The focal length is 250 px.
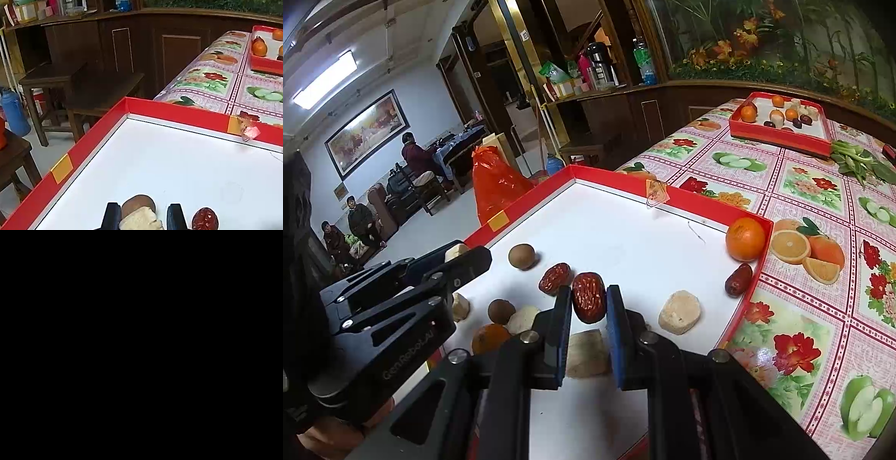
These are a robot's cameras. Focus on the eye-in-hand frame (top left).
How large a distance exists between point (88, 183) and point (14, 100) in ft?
5.286

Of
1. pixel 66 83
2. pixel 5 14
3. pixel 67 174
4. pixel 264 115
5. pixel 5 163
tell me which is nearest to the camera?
pixel 67 174

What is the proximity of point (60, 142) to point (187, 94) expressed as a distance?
4.588 ft

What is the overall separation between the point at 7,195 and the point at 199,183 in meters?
1.253

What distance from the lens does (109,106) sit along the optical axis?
3.284 feet

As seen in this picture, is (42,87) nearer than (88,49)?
Yes

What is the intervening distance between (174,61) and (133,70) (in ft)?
0.888

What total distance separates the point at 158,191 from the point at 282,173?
0.415 ft

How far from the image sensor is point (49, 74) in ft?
4.531

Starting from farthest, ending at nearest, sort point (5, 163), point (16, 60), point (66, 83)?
point (16, 60), point (66, 83), point (5, 163)

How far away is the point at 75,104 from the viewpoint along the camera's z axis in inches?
41.91

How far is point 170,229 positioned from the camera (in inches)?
4.01

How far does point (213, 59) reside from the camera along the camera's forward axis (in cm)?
49.6

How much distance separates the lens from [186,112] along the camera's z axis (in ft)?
0.929

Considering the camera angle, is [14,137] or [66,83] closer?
[14,137]

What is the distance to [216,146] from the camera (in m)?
0.260

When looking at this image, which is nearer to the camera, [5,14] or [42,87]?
[42,87]

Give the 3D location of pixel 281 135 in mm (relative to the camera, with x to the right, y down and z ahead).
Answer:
(151, 18, 241)

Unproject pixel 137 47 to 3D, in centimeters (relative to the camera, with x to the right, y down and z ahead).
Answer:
(-2.2, -41.9, 151.9)

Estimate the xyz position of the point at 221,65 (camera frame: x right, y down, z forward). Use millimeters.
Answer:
(155, -99, 472)

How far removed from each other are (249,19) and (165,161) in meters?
1.228

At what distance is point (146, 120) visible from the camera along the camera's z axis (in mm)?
304

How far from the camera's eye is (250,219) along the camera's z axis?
17.7cm
